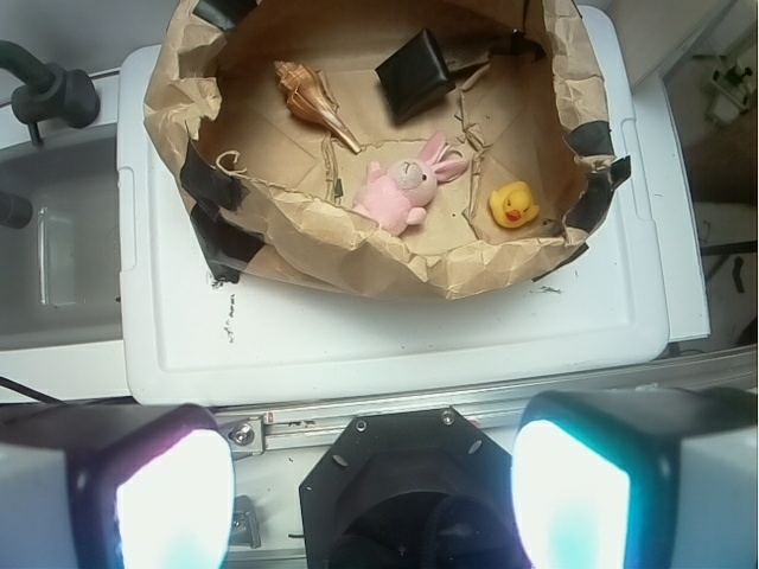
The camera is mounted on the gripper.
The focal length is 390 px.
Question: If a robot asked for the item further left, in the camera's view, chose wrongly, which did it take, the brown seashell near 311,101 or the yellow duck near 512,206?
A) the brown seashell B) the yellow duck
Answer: B

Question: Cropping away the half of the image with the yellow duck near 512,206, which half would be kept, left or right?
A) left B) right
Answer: A

